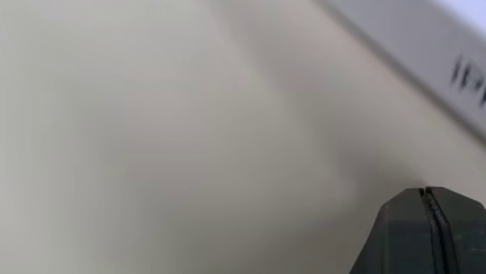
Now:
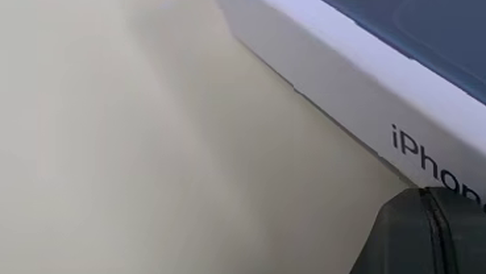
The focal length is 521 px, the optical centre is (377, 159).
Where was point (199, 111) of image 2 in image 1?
[243, 33]
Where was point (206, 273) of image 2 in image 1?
[269, 197]
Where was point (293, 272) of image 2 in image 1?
[356, 199]
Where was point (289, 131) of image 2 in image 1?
[338, 59]
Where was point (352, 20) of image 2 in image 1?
out of view
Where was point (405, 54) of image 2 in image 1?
out of view
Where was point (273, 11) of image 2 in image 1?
out of view
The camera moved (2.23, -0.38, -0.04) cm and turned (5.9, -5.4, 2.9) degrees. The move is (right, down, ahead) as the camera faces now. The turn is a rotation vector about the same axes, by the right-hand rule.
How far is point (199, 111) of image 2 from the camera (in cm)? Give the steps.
Same point in image 1: (243, 33)
Lens distortion: small
Without the rotation = (243, 33) rotated by (-5.9, 5.4, -2.9) degrees = (292, 96)
Shift in x = 292 - 199 = 93 px
Pixels from centre = 292 - 377 = -85 px
Depth = (focal length * move right - pixels from centre * move ahead) / shift = (521 * 2.23 - (-85) * (-0.04)) / 93 = (1161.83 - 3.4) / 93 = 1158.43 / 93 = 12.5 cm
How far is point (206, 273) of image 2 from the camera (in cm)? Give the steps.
Same point in image 1: (269, 197)
Lens distortion: small
Without the rotation = (269, 197) rotated by (-5.9, 5.4, -2.9) degrees = (322, 255)
Shift in x = 322 - 206 = 116 px
Pixels from centre = 322 - 377 = -55 px
Depth = (focal length * move right - pixels from centre * move ahead) / shift = (521 * 2.23 - (-55) * (-0.04)) / 116 = (1161.83 - 2.2) / 116 = 1159.63 / 116 = 10.0 cm
